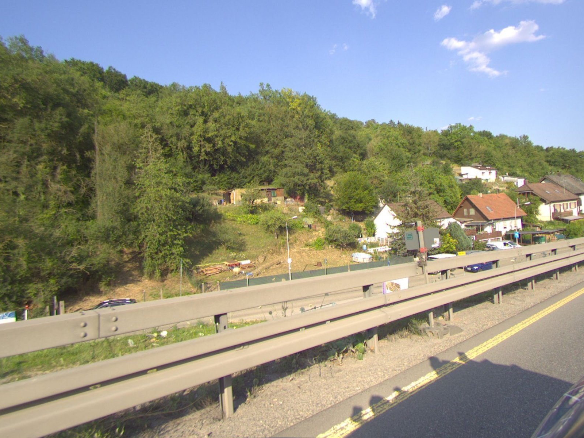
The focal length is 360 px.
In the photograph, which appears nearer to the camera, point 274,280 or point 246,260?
point 274,280

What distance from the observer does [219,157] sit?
218 feet

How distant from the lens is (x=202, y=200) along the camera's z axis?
50.2 metres

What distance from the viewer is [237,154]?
7039cm

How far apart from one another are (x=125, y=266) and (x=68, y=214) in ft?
29.9

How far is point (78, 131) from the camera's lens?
3984 centimetres

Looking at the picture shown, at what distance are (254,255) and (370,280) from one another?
1479 centimetres

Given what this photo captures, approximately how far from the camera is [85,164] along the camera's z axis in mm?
44684

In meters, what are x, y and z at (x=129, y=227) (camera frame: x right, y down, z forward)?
(-16.03, 0.77, 35.32)

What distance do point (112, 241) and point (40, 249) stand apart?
22.6 feet

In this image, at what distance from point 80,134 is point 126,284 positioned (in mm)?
18014

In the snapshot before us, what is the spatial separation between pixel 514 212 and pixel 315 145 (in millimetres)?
38458

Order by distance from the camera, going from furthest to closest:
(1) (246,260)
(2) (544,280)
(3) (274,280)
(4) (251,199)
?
(4) (251,199), (1) (246,260), (3) (274,280), (2) (544,280)

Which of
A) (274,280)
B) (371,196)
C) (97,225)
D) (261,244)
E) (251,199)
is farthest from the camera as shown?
(371,196)

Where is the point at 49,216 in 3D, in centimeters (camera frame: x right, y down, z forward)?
(-2537, -19, 3748)

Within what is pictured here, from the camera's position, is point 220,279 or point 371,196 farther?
point 371,196

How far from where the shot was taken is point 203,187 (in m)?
63.6

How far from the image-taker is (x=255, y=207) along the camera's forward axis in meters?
61.6

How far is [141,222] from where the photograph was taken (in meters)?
36.1

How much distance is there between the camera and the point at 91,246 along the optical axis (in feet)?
106

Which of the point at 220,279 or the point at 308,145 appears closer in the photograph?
the point at 220,279

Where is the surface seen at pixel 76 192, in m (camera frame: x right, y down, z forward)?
(-26.94, -3.19, 44.65)

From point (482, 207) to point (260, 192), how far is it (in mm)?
40050
